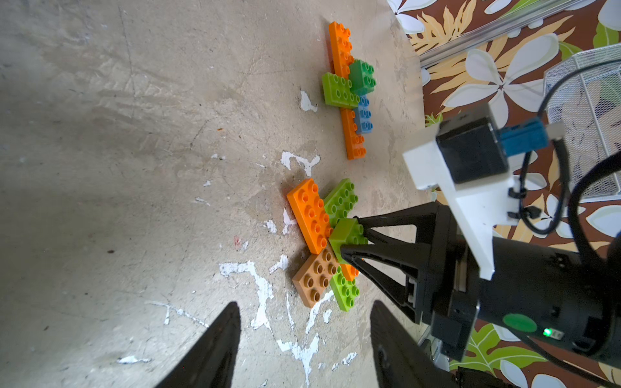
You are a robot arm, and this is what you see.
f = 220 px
* **the lime green lego brick at pixel [339, 97] left or right of hand:** Right.
* **distance, fingertips to the orange brick at pixel [307, 204]:** 4.6 in.
* **TCP line-up move for the blue brick at pixel [363, 113]:** Right by 3.0 in, up by 1.6 in.
* **Wrist-cam up/down from the gripper's centerline toward the lime green lego brick at pixel [339, 97]:** Up.
